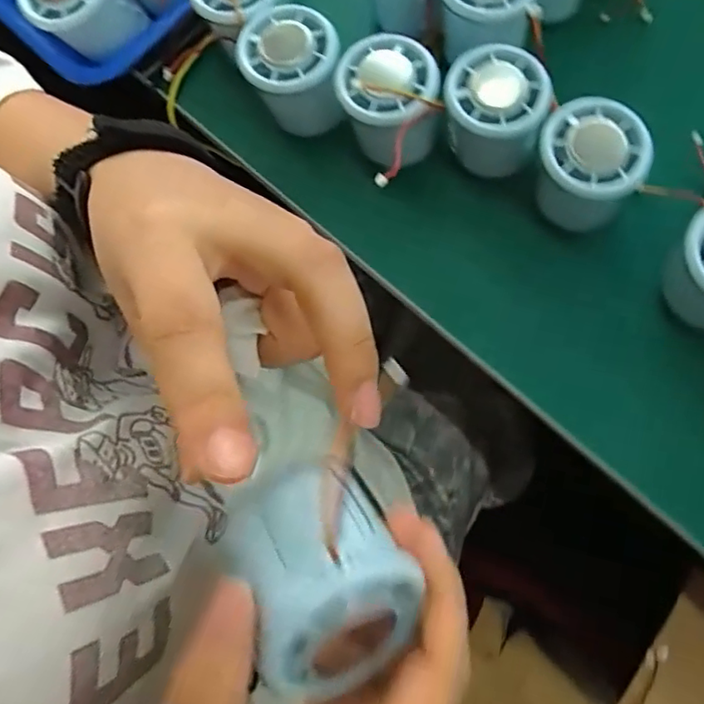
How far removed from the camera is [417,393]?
0.504m

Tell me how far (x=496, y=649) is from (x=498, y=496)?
0.166 m

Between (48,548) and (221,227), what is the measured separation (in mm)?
113

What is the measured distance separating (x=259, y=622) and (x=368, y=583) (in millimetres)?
36

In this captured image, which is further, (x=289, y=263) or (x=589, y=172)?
(x=589, y=172)

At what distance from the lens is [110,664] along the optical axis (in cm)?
21.8

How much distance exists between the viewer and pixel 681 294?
308mm

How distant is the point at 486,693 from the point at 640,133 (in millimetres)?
374

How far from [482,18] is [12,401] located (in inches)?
11.42

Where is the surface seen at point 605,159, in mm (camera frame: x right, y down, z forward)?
(133, -102, 278)

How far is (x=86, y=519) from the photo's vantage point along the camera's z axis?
22.0 cm

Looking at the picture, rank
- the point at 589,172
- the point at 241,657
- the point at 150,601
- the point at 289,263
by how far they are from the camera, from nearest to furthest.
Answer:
the point at 289,263 < the point at 241,657 < the point at 150,601 < the point at 589,172

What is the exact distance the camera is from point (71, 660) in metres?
0.203

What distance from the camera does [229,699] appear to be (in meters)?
0.192

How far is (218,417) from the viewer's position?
152 mm

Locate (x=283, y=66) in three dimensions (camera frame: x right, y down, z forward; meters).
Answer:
(-0.037, -0.164, 0.325)

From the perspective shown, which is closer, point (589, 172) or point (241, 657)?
point (241, 657)

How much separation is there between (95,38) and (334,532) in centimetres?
36.3

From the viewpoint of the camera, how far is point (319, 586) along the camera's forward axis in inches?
7.59

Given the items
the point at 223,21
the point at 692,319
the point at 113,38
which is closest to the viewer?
the point at 692,319

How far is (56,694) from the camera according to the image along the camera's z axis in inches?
7.86

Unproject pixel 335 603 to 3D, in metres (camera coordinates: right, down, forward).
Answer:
(-0.003, 0.075, 0.190)

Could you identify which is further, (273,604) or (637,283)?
(637,283)
